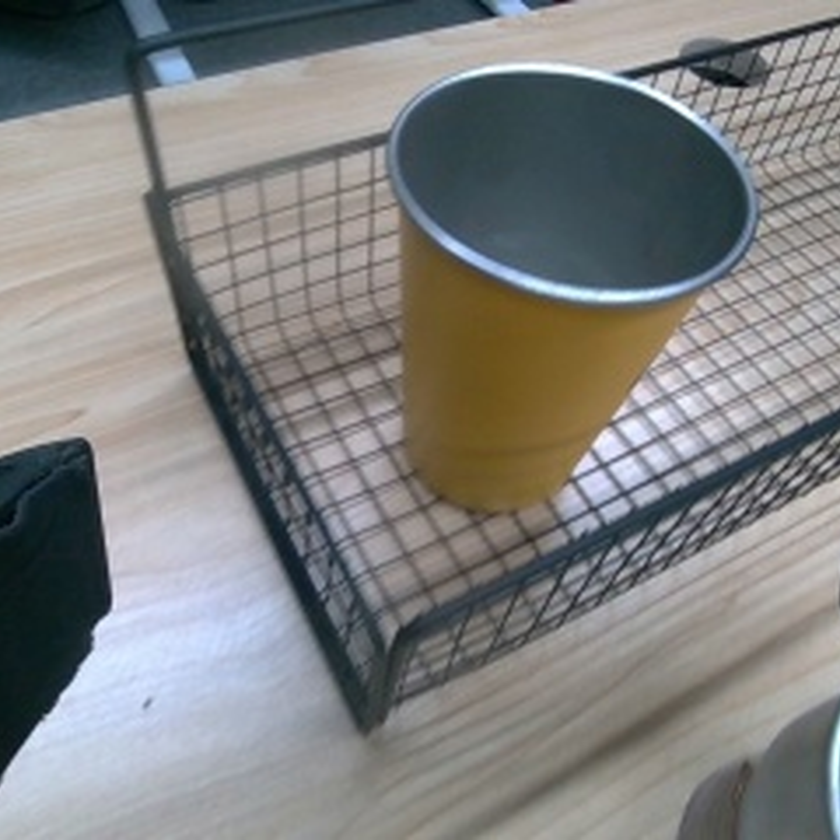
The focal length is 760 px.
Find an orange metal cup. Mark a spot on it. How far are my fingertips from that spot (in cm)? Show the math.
Where the fingertips would meet: pixel (468, 463), depth ≈ 11.2 cm
Orange metal cup: pixel (547, 292), depth ≈ 15.0 cm
Ahead = object depth − fingertip depth = 15.0 − 11.2 = 3.8 cm
Right of the fingertips ≈ 1.9 cm
Down from the fingertips ≈ -3.2 cm
Total distance = √(ahead² + right² + down²) = √(3.8² + 1.9² + (-3.2)²) = 5.3 cm
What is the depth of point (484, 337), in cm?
16.8
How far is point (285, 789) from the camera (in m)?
0.20
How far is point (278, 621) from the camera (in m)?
0.23
